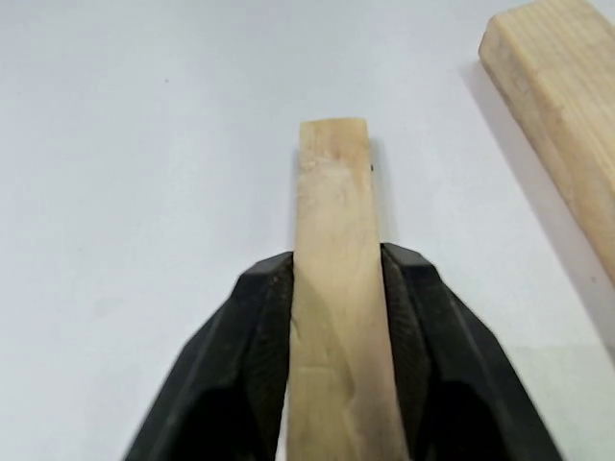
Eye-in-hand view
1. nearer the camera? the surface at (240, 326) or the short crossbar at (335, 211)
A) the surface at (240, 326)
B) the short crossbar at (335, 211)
A)
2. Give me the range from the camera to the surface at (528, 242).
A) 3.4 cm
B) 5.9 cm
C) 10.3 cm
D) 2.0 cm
C)
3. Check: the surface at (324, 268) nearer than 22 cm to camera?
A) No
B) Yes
B)
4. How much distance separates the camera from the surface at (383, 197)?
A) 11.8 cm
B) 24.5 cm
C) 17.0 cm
A)
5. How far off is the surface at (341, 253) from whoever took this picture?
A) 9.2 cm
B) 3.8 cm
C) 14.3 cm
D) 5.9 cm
A)
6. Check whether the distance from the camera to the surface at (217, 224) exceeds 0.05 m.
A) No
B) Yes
B)
